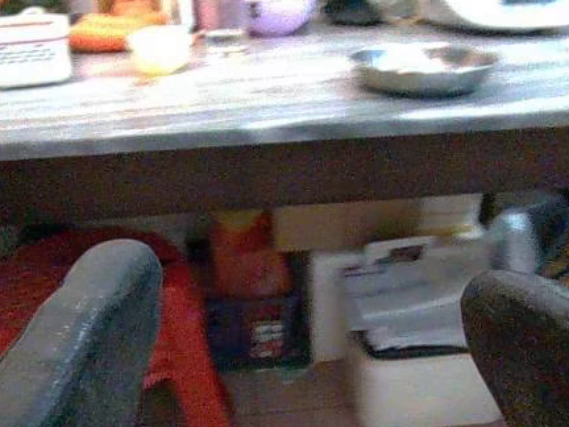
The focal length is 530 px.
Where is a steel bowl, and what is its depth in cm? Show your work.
Position in the image: (441, 77)
Endpoints: (354, 70), (490, 70)
Size in the image = 490 - 354 = 136 px
Physical size ~ 12.9 cm
Depth = focal length * physical size / size in the image = 530 * 12.9 / 136 = 50.3 cm
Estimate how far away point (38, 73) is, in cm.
60.3
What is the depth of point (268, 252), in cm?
107.8
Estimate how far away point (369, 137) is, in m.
0.470
